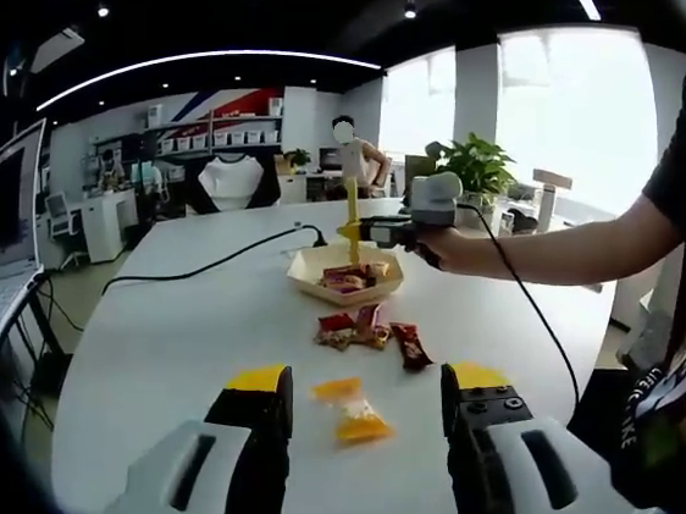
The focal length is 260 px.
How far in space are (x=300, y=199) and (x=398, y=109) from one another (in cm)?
217.3

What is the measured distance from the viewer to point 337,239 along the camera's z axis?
68.7 centimetres

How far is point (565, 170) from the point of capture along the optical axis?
5.012 feet

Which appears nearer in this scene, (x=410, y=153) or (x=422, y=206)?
(x=422, y=206)

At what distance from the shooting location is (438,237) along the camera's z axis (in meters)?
0.340

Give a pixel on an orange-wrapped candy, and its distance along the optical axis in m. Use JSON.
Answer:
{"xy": [350, 412], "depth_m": 0.193}

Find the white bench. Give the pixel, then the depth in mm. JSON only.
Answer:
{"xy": [177, 341], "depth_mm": 286}

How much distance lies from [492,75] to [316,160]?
3.715 m

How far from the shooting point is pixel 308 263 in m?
0.513

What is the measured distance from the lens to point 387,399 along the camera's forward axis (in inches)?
8.93

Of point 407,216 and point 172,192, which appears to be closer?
point 407,216

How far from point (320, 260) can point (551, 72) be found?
2713 mm

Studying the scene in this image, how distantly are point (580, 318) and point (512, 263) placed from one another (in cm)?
24.9

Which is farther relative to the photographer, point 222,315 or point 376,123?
point 376,123

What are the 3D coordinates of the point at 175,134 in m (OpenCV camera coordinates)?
(-3.273, -2.271, 3.719)

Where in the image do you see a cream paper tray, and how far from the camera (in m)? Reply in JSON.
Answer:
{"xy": [343, 277], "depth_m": 0.424}

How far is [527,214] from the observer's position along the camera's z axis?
0.905m

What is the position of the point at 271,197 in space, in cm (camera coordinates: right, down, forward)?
(-33.9, -27.7, 115.2)

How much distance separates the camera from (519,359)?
0.255m

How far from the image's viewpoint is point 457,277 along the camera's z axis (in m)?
0.482
